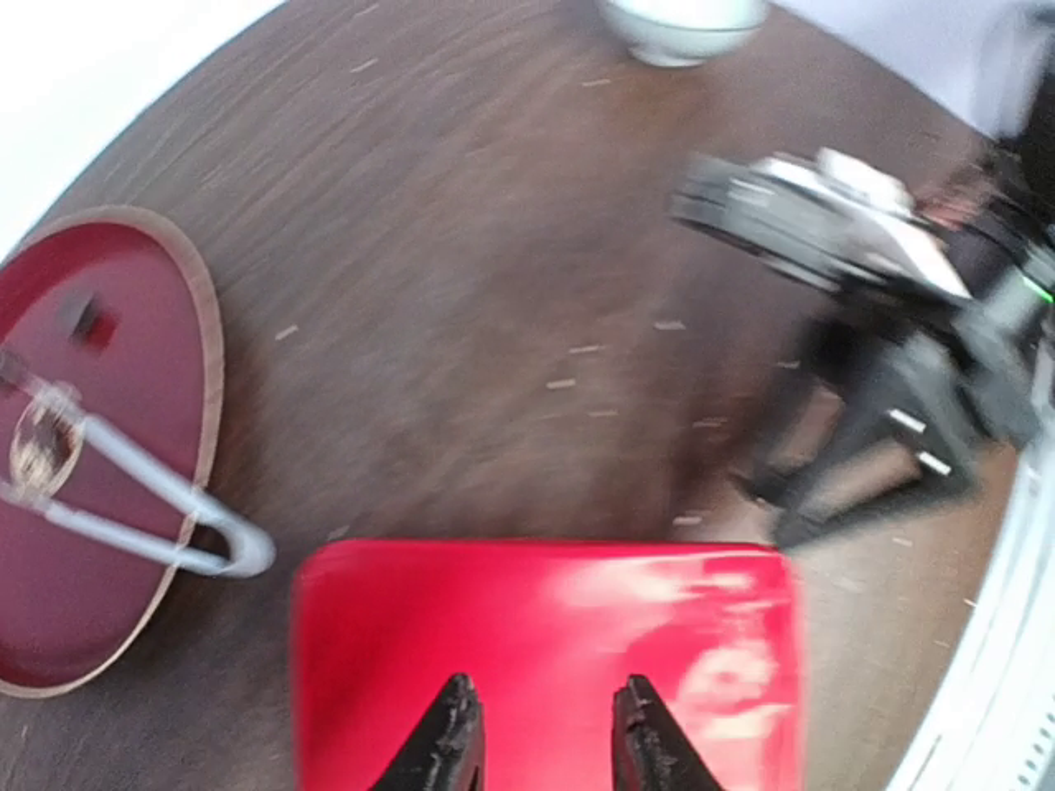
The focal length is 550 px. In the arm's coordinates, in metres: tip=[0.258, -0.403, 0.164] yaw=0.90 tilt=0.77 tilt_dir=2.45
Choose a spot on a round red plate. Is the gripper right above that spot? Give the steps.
Round red plate: at (78, 597)
Going straight down, the gripper lands at: (540, 659)
Error right in the picture ~ -0.262 m
Error up in the picture ~ -0.005 m, after correcting for the viewing angle (in raw pixels, the point is above the landing spot)
Picture right, in the arm's axes = (cos(yaw), sin(yaw)) = (cos(0.90), sin(0.90)) = (0.622, 0.783)
Picture up, in the arm's axes = (-sin(yaw), cos(yaw)) = (-0.783, 0.622)
Move = error right * picture right + error up * picture up = -0.262 * (0.622, 0.783) + (-0.005) * (-0.783, 0.622) = (-0.159, -0.208) m
Goal = tip + move = (0.258, -0.403) + (-0.159, -0.208) = (0.099, -0.611) m
Length of the move = sqrt((-0.159)**2 + (-0.208)**2) = 0.262 m
Lined up (within 0.02 m)? 0.262 >= 0.02, so no
